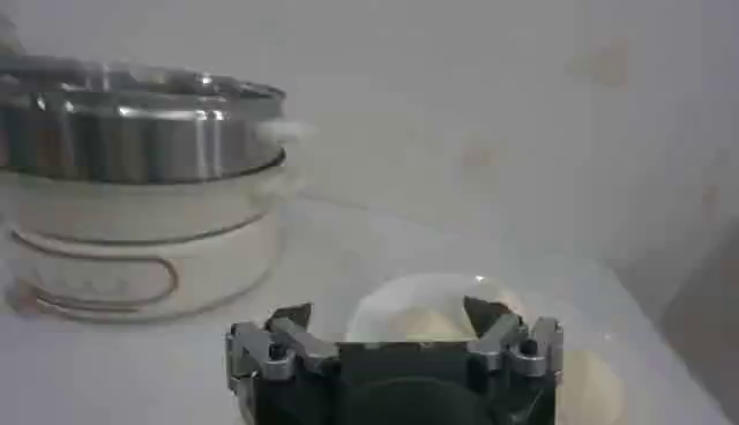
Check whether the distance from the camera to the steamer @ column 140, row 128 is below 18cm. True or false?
false
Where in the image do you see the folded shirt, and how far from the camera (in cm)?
The camera can't see the folded shirt from here.
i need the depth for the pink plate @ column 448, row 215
The camera can't see the pink plate from here.
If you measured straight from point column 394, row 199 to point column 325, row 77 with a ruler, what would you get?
25.2cm
